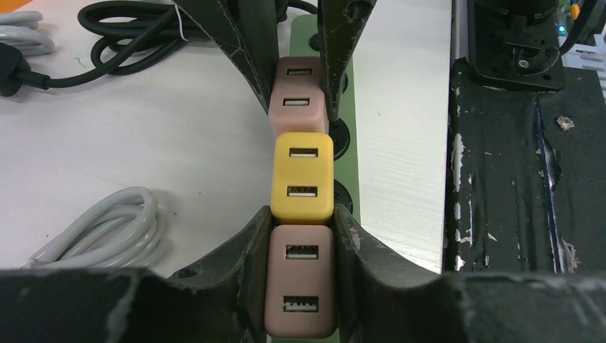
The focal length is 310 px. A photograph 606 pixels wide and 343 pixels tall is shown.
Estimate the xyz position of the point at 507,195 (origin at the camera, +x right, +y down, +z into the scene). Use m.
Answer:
(0.134, 0.015, 0.207)

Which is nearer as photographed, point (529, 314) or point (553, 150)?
point (529, 314)

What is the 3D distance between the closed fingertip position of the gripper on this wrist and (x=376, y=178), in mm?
82

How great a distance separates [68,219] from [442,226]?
24.3cm

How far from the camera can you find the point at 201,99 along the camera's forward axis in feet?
0.798

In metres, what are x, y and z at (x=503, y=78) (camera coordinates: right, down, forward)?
(0.153, -0.074, 0.240)

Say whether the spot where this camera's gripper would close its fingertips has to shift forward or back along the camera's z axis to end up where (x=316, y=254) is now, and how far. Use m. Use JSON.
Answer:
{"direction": "back", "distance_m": 0.034}

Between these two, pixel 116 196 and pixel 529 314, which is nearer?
pixel 529 314

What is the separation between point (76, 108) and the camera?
240 millimetres

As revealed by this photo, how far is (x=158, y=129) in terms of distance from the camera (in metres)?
0.231

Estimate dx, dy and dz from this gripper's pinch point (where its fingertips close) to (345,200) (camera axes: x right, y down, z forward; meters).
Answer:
(0.023, -0.003, 0.022)

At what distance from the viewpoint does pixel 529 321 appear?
1.23 inches

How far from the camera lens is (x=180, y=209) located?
0.203 m

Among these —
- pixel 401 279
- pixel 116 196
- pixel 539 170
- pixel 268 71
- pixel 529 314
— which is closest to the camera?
pixel 529 314

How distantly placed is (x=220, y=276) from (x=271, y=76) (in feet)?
0.344

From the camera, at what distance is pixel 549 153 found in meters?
0.217

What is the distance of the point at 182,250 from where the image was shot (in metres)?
0.192

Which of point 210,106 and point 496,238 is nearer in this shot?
point 496,238

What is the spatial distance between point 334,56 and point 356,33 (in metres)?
0.013

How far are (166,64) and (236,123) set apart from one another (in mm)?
90

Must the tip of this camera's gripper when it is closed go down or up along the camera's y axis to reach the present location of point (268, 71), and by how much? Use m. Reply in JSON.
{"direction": "up", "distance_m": 0.065}

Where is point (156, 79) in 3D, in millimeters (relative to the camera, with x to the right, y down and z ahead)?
(-124, -76, 252)

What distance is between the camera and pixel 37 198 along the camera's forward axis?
20.7cm

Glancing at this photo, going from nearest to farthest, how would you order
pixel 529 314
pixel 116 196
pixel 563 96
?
pixel 529 314
pixel 116 196
pixel 563 96

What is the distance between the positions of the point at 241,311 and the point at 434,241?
152 millimetres

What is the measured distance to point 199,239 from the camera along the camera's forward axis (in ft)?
0.638

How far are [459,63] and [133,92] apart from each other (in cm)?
26.9
